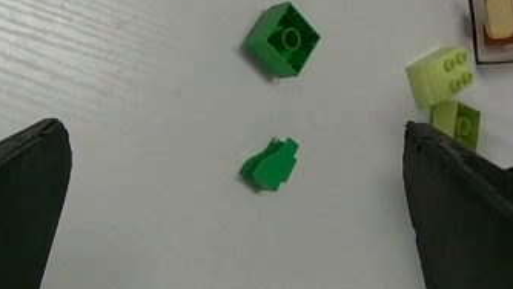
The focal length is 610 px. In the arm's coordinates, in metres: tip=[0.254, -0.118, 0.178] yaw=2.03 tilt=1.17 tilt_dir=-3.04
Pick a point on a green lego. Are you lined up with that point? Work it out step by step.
Green lego: pixel (283, 39)
Where the gripper would land if lowered straight down: (18, 145)
Offset right in the picture ≈ 0.137 m
Offset up in the picture ≈ 0.064 m
Picture right, in the arm's axes = (cos(yaw), sin(yaw)) = (cos(2.03), sin(2.03)) = (-0.443, 0.896)
Picture up, in the arm's axes = (-sin(yaw), cos(yaw)) = (-0.896, -0.443)
Move = offset right * picture right + offset up * picture up = 0.137 * (-0.443, 0.896) + 0.064 * (-0.896, -0.443) = (-0.118, 0.094) m
Target = tip + move = (0.254, -0.118) + (-0.118, 0.094) = (0.136, -0.024) m
Length of the move = sqrt((-0.118)^2 + 0.094^2) = 0.151 m
Lined up (within 0.02 m)? 0.151 >= 0.02, so no
